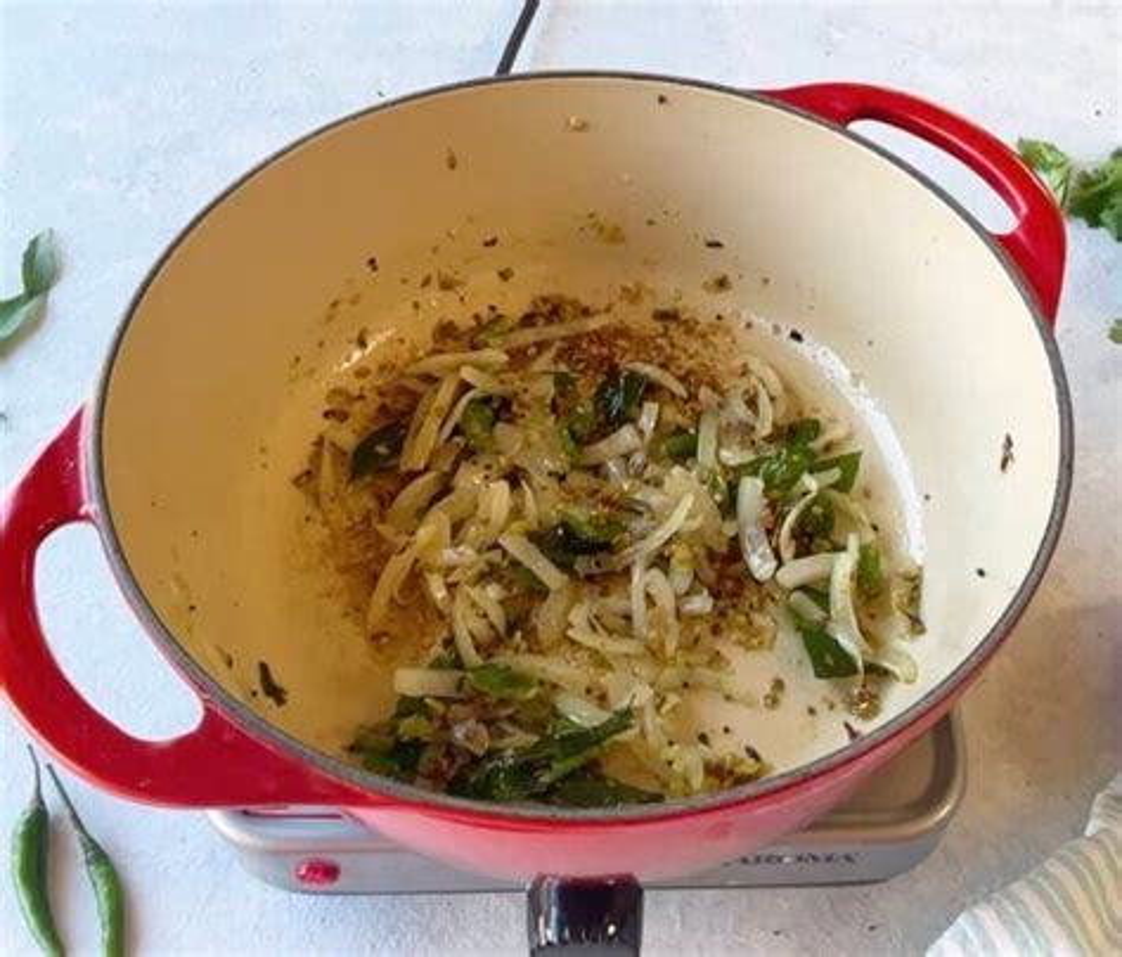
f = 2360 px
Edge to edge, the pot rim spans 23.7 centimeters.
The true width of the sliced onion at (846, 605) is 0.7 centimeters.
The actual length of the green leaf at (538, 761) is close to 5.5 centimeters.
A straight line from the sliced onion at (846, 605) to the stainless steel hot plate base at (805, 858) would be 8.2 centimeters long.
